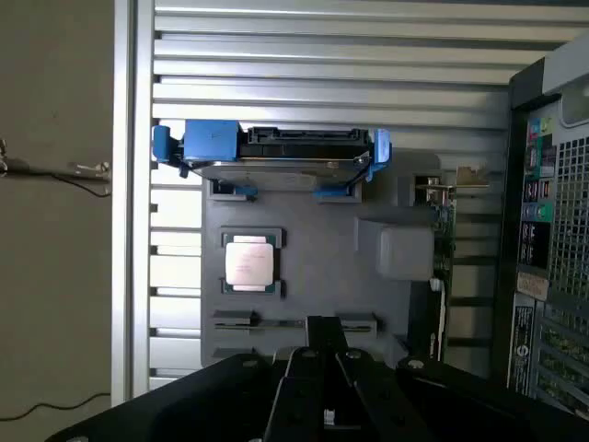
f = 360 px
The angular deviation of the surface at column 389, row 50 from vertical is 90°.
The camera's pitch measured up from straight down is 2°.
